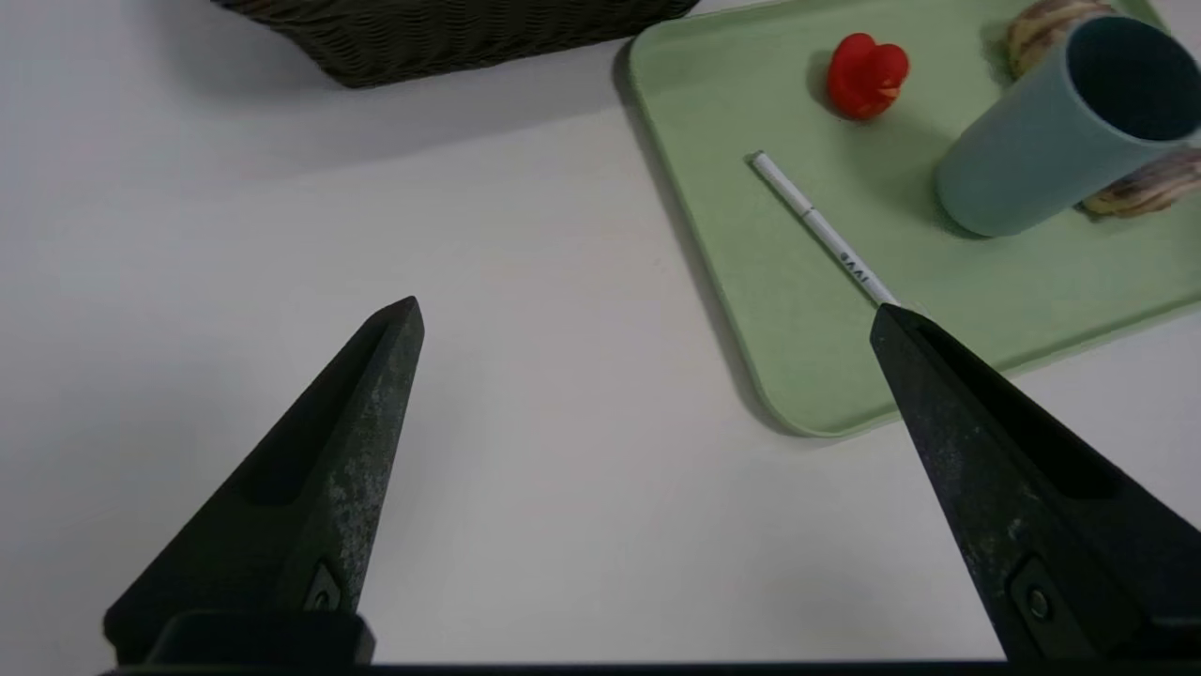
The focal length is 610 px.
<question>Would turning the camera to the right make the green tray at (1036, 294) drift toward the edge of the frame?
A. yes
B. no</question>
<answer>B. no</answer>
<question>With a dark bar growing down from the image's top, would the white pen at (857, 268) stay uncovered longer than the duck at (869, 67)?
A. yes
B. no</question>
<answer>A. yes</answer>
